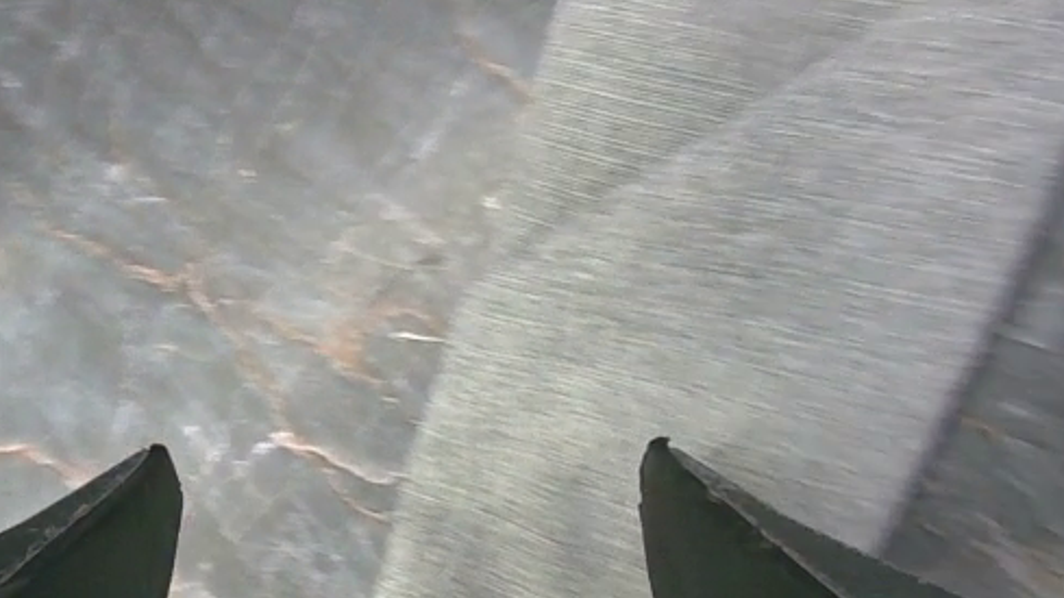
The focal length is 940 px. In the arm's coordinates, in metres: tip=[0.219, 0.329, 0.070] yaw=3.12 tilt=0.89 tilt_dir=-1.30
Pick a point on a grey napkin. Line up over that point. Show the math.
Grey napkin: pixel (847, 16)
Going straight down, the gripper lands at: (482, 435)
Error right in the image ≈ 0.065 m
Error up in the image ≈ 0.075 m
Image right, in the arm's axes = (cos(yaw), sin(yaw)) = (cos(3.12), sin(3.12)) = (-1.000, 0.022)
Image up, in the arm's axes = (-sin(yaw), cos(yaw)) = (-0.022, -1.000)
Move = error right × image right + error up × image up = 0.065 × (-1.000, 0.022) + 0.075 × (-0.022, -1.000) = (-0.067, -0.074) m
New position = tip + move = (0.219, 0.329) + (-0.067, -0.074) = (0.152, 0.255) m
Length of the move = √((-0.067)² + (-0.074)²) = 0.100 m
Lined up to begin with (within 0.02 m)? 0.100 ≥ 0.02, so no
